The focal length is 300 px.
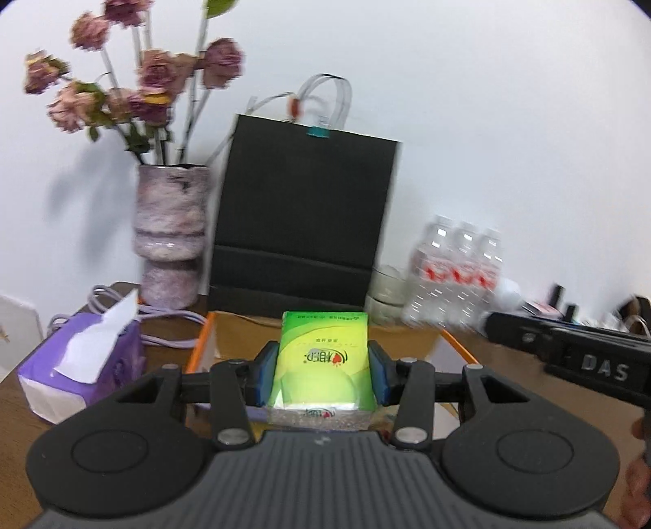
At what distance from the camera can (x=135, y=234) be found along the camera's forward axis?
16.93 inches

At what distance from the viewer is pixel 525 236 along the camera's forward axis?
23.85 inches

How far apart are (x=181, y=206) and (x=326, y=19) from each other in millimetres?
441

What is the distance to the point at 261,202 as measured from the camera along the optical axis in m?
0.439

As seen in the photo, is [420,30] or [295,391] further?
[420,30]

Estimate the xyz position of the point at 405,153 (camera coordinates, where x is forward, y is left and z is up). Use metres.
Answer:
(0.533, -0.155, 0.228)

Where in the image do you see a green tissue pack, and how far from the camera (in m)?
(323, 358), 0.141 m

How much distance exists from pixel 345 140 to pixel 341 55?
20.8 cm

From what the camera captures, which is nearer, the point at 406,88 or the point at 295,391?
the point at 295,391

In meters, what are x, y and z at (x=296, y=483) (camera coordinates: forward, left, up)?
(0.046, 0.005, -0.038)

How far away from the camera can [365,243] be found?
459 mm

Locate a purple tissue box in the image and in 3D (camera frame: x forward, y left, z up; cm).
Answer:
(81, 366), at (19.5, 21.2, -8.2)

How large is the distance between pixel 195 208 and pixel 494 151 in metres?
0.595

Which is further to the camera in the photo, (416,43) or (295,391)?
(416,43)

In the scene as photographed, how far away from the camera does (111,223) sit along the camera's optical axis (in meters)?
0.526

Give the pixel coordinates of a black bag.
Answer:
[304, 220]

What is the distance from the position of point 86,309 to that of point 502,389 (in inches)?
22.28

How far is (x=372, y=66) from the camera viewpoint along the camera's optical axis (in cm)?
47.1

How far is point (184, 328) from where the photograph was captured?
1.428ft

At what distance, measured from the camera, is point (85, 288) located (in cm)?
56.3
